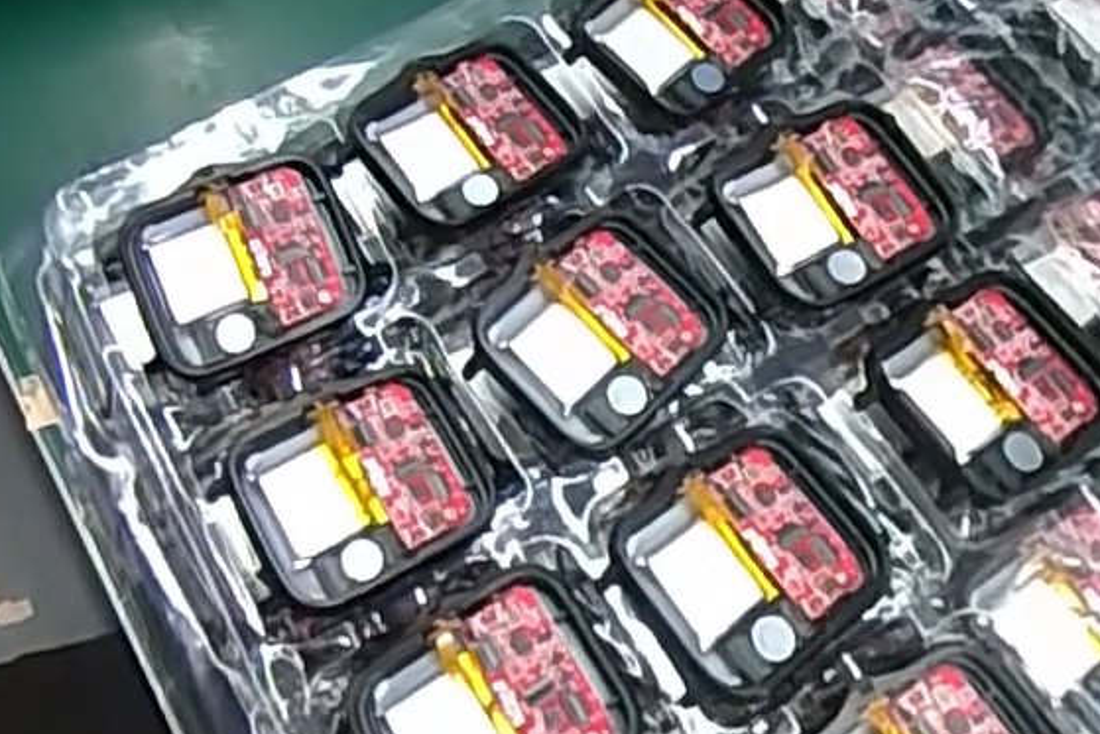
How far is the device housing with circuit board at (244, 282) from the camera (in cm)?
24.2
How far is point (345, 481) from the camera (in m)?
0.218
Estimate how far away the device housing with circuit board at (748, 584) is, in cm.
21.6
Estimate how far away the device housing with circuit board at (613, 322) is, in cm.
23.6
